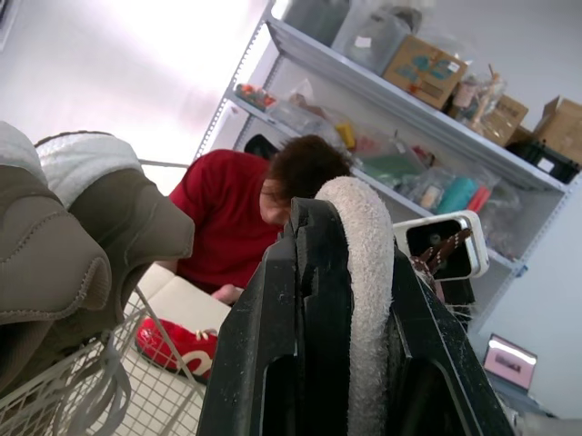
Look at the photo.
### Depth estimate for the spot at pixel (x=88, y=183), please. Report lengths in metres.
0.224 m

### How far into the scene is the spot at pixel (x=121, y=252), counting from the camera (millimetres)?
228 mm

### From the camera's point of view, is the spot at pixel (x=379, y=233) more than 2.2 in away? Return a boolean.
True

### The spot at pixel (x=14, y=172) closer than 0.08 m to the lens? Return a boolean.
False

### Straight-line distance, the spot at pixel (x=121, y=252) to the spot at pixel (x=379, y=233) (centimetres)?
20.2 cm

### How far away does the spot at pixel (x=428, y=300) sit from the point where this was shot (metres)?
0.065 m

